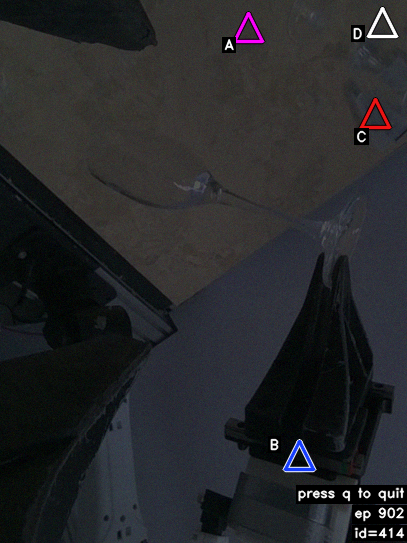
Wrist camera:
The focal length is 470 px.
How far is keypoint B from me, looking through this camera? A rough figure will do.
In camera coordinates, keypoint B has a depth of 260 mm.
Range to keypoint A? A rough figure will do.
Looking through the camera, keypoint A is about 481 mm away.
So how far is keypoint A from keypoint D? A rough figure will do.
The 3D distance between keypoint A and keypoint D comes to 209 mm.
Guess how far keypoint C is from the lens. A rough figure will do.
Relative to the camera, keypoint C sits at a depth of 631 mm.
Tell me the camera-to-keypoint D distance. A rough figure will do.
The distance between the lens and keypoint D is 565 mm.
